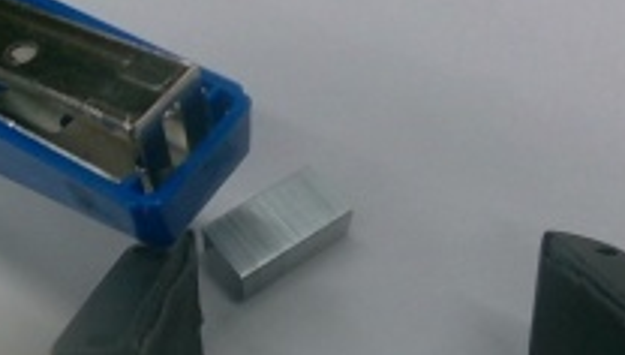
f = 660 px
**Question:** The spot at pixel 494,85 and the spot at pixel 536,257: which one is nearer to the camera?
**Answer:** The spot at pixel 536,257.

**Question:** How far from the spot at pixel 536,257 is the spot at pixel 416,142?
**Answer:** About 3.3 cm.

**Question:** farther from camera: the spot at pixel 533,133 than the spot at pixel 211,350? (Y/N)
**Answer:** Y.

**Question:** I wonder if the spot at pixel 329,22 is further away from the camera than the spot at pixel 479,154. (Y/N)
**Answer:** Y.

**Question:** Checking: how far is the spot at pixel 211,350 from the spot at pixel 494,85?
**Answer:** About 8.6 cm.

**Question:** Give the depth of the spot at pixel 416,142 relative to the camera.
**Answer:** About 13.6 cm.

